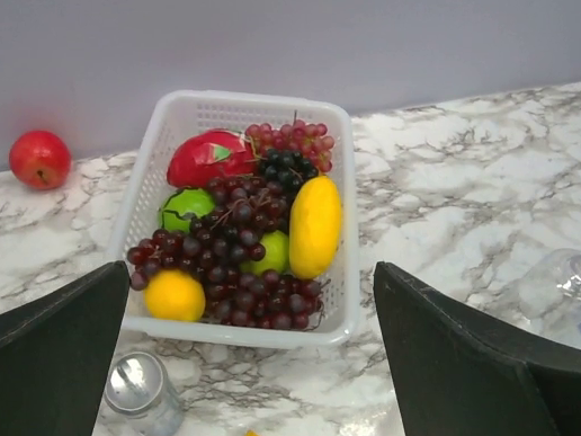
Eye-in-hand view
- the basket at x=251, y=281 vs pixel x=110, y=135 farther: Pixel x=110, y=135
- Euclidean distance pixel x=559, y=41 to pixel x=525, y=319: 50.8 cm
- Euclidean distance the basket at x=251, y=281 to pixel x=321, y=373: 13.5 cm
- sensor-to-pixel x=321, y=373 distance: 50.5 cm
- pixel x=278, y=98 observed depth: 61.3 cm
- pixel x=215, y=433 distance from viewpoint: 45.8 cm
